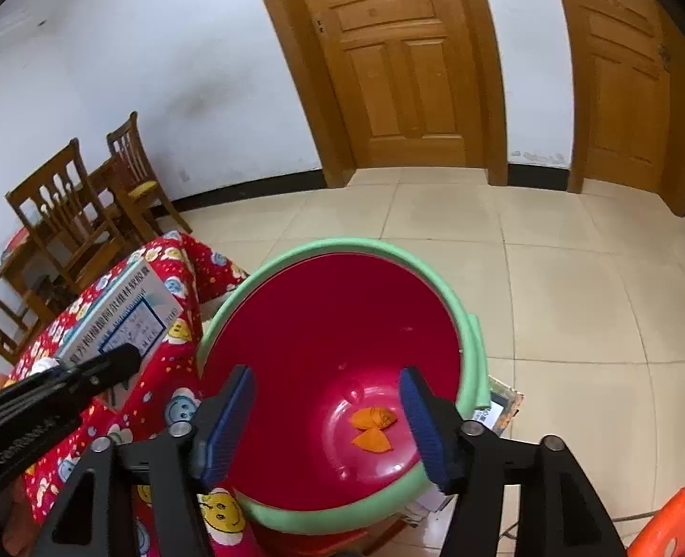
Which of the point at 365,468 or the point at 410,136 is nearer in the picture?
the point at 365,468

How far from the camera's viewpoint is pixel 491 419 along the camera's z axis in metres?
0.337

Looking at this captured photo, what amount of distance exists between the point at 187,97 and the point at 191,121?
17.9cm

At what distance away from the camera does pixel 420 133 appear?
1.459 metres

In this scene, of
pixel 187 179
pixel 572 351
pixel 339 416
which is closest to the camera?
pixel 339 416

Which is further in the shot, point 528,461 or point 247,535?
point 247,535

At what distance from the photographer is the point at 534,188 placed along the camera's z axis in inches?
47.22

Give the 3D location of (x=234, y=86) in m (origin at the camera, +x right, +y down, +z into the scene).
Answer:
(-0.583, -1.086, 1.307)

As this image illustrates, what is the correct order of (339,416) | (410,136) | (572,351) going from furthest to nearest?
(410,136)
(572,351)
(339,416)

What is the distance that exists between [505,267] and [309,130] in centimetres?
117.7

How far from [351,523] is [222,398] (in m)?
0.106

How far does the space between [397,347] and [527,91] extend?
130.8 cm

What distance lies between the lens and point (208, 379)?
0.247 meters

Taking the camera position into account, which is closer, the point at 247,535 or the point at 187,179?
the point at 247,535

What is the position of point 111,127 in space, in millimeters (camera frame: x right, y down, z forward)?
(-1899, -1305, 1632)

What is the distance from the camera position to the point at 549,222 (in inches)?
39.82

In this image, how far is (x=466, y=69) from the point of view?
110.0 centimetres

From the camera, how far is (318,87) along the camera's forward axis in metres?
1.288

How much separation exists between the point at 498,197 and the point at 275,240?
3.612 ft

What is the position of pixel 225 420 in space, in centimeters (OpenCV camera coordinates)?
(-3.6, 4.4, 7.9)

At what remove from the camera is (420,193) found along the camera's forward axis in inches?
54.08

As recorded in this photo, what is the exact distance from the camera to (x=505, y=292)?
2.755 feet

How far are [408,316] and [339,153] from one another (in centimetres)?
146.3
